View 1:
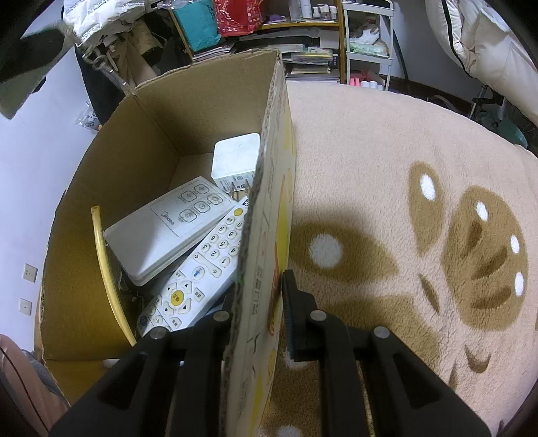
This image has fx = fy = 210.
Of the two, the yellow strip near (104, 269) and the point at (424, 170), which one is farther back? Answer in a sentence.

As for the yellow strip near (104, 269) and the point at (424, 170), the farther away is the point at (424, 170).

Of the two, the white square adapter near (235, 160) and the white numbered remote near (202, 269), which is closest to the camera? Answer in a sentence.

Comparing the white square adapter near (235, 160) and the white numbered remote near (202, 269), the smaller distance from the camera belongs to the white numbered remote.

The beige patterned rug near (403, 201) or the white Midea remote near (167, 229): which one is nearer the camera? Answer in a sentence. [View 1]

Depth-wise, of the beige patterned rug near (403, 201) and the white Midea remote near (167, 229), the nearer is the white Midea remote.

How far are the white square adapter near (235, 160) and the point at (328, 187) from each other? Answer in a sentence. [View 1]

From the white square adapter near (235, 160) to the point at (328, 187) it is 3.3 inches.

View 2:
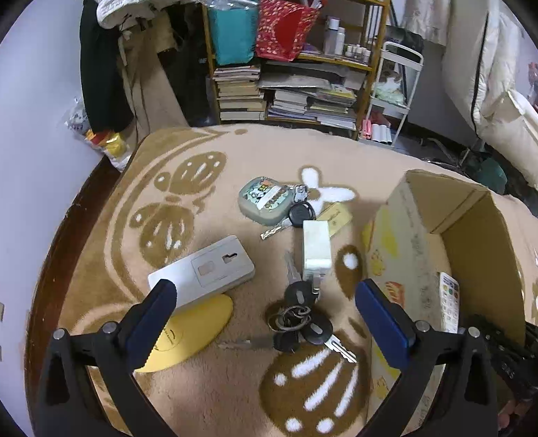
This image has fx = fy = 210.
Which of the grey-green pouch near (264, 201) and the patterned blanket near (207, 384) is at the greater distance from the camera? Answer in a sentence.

Out of the grey-green pouch near (264, 201) and the patterned blanket near (207, 384), the one further from the camera is the grey-green pouch.

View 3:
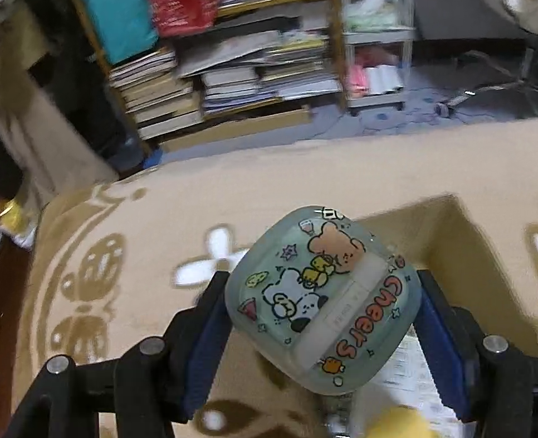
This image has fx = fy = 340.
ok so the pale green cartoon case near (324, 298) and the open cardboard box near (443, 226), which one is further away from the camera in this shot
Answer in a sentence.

Of the two, the pale green cartoon case near (324, 298) and the open cardboard box near (443, 226), the farther is the open cardboard box.

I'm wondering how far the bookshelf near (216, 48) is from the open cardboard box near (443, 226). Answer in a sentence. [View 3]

As the crow flies, the open cardboard box near (443, 226) to the bookshelf near (216, 48) is 34.9 inches.

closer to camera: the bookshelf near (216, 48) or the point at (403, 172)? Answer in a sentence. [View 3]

Of the point at (403, 172) and the bookshelf near (216, 48), the one nearer the lens is the point at (403, 172).

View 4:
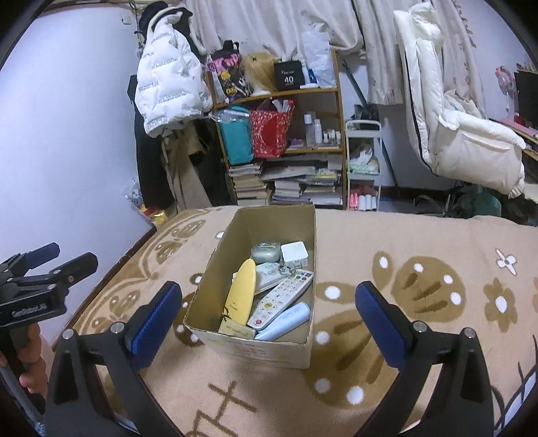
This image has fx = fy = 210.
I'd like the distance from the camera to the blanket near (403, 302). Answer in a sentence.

The picture puts the blanket near (403, 302) at a depth of 10.8 inches.

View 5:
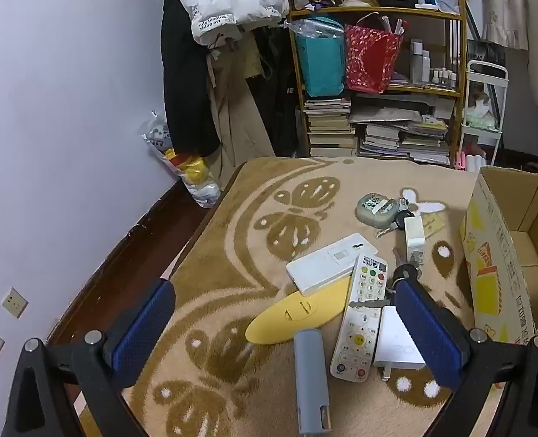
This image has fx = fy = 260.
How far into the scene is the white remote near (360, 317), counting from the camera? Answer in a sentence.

The white remote near (360, 317) is at a depth of 9.7 inches.

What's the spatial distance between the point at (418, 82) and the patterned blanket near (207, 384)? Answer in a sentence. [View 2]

The distance from the point at (418, 82) to the patterned blanket near (207, 384) is 58.1 inches.

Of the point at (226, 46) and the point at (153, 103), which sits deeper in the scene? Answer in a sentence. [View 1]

When the point at (226, 46) and the point at (153, 103) are compared by camera distance, the farther is the point at (226, 46).

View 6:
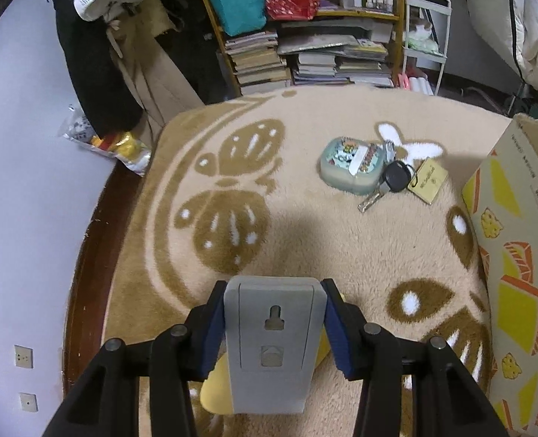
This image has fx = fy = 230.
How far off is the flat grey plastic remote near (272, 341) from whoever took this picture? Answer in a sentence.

The z-distance from the camera to the flat grey plastic remote near (272, 341) is 3.9 inches.

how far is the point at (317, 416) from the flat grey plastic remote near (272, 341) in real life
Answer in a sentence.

The actual distance between the flat grey plastic remote near (272, 341) and the point at (317, 416) is close to 3.7 inches.

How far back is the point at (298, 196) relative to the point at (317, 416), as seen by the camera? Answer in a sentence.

Behind the point at (317, 416), at a greater camera distance, sits the point at (298, 196), by 3.6 inches.

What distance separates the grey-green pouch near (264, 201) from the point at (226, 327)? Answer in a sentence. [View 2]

The direct distance between the grey-green pouch near (264, 201) and the point at (226, 327) works out to 5.5 inches.

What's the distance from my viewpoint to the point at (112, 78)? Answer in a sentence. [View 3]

The camera's distance to the point at (112, 78) comes out to 33.6 inches.

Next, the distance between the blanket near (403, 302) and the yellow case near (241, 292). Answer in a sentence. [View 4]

Between the blanket near (403, 302) and the yellow case near (241, 292), the distance is 10.4 inches.

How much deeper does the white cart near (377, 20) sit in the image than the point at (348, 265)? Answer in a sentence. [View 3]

The white cart near (377, 20) is more remote from the camera than the point at (348, 265) by 28.3 inches.

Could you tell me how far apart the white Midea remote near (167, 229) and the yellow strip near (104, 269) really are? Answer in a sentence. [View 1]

The distance from the white Midea remote near (167, 229) to the yellow strip near (104, 269) is 2.3 inches.

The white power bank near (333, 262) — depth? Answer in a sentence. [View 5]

The distance between the lens and the white power bank near (333, 262) is 12.2 inches.

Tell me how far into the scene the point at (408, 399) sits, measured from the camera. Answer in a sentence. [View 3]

The picture puts the point at (408, 399) at a depth of 8.3 inches.

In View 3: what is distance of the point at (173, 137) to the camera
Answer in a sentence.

The distance from the camera to the point at (173, 137) is 42.9 inches.

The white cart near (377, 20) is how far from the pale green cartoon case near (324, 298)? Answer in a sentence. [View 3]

The distance of the pale green cartoon case near (324, 298) from the white cart near (377, 20) is about 38.2 inches.

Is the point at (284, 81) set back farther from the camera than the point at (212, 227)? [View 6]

Yes

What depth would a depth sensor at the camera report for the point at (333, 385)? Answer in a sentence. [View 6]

Along the camera's viewing axis, the point at (333, 385) is 5.2 inches out.

